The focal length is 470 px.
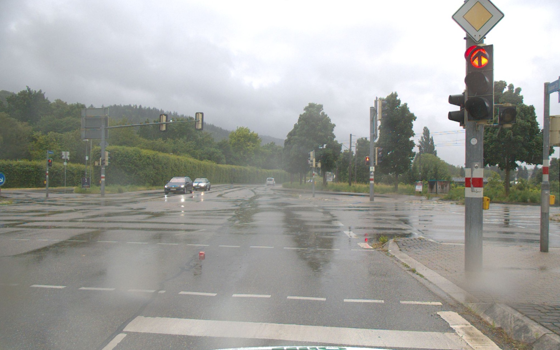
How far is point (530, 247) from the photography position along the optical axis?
10.3 m

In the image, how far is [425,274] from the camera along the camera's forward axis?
730 centimetres

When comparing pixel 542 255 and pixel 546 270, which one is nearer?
pixel 546 270

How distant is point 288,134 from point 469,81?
190ft

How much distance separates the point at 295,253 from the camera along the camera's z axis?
364 inches

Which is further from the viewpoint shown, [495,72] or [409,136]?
[409,136]

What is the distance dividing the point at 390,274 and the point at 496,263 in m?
1.92

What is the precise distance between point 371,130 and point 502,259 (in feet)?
77.9

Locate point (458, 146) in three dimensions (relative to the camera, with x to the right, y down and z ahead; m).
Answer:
(2.86, -0.40, 7.76)

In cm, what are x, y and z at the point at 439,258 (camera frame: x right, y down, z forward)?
(280, 150, 851)

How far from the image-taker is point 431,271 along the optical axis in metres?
7.63

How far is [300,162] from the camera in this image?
5474cm

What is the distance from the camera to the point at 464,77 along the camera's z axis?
7.73m

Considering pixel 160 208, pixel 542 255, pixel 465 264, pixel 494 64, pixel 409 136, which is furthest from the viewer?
pixel 409 136

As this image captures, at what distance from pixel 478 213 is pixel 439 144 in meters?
14.1

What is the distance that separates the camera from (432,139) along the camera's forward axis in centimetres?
786

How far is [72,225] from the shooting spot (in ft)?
46.6

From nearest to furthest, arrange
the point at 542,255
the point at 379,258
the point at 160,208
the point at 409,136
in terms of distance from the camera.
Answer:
the point at 379,258 → the point at 542,255 → the point at 160,208 → the point at 409,136

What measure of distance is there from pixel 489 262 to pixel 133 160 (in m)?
45.6

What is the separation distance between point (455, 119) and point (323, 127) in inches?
1767

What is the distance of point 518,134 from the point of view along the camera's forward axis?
7.50 m

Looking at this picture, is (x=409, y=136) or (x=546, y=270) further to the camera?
(x=409, y=136)

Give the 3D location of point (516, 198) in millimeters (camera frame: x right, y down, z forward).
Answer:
(17694, 1880, 35848)
